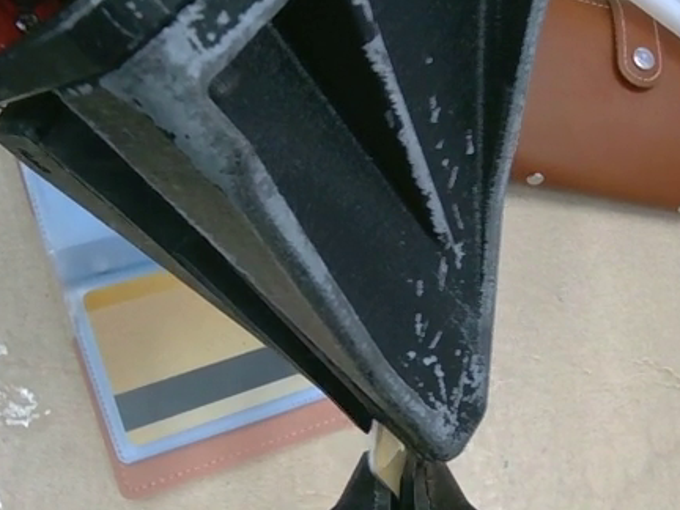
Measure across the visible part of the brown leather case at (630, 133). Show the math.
Real size ≈ 7.4 cm
Edge pixels: (618, 200), (652, 19)
Size in the image = √((652 - 618)² + (200 - 19)²) = 184 px
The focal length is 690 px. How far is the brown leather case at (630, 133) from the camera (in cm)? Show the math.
Distance from the camera = focal length · real size / size in the image = 690 · 7.4 / 184 = 27.8 cm
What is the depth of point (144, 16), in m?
0.055
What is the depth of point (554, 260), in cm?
28.5
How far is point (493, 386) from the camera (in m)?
0.276
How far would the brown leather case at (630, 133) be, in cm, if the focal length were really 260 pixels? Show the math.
Distance from the camera = focal length · real size / size in the image = 260 · 7.4 / 184 = 10.5 cm
